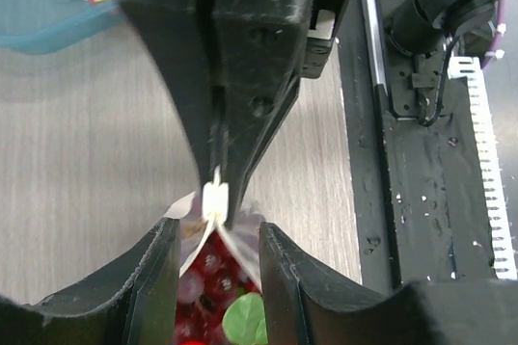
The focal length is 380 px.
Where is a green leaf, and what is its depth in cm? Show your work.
Pixel: (244, 315)
Edges: (234, 343), (252, 293)
Apparent size = sqrt((252 - 234)^2 + (343 - 293)^2) = 53 px
Actual size: about 2.9 cm
Distance = focal length * actual size / apparent size = 380 * 2.9 / 53 = 20.8 cm
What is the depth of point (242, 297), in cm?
21.9
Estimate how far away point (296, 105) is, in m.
0.425
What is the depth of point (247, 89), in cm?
12.4
